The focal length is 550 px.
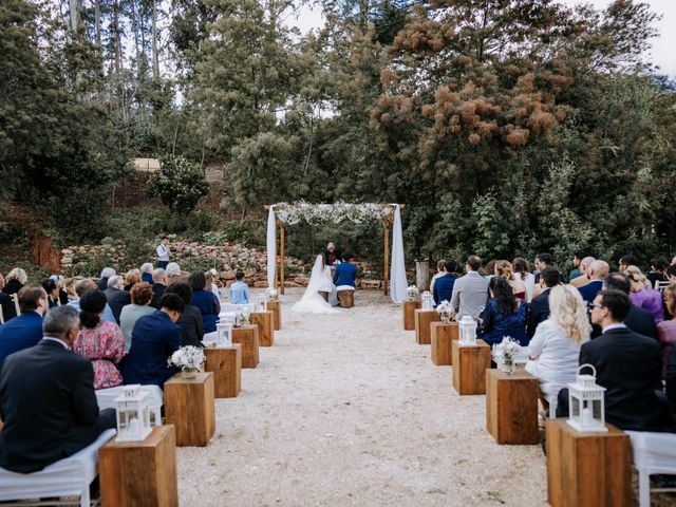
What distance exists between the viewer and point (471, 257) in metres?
7.23

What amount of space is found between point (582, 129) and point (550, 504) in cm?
1566

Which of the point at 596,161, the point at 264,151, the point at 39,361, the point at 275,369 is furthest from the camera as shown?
the point at 264,151

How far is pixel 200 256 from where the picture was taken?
727 inches

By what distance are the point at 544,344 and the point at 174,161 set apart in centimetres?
1996

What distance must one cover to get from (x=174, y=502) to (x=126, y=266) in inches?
577

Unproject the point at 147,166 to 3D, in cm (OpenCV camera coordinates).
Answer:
(-888, -406, 2578)

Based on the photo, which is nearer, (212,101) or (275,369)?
(275,369)

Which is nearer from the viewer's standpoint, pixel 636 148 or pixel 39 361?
pixel 39 361

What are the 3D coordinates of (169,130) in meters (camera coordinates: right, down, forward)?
(-7.97, -5.82, 26.19)

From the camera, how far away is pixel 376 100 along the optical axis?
16.4 metres

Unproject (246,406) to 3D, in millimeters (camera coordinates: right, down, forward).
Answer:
(-970, 1621, 5879)

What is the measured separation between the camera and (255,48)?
20.5 metres

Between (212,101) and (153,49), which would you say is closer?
(212,101)

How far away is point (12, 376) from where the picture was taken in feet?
10.1

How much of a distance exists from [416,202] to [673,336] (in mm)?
13747

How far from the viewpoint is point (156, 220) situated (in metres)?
20.7

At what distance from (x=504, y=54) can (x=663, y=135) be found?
5.36m

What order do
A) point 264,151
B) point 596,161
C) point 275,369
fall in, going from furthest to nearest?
point 264,151 → point 596,161 → point 275,369

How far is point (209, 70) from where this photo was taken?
20.3 m

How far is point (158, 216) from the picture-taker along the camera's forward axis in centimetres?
2148

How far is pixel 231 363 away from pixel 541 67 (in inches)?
557

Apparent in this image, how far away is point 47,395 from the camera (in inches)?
120
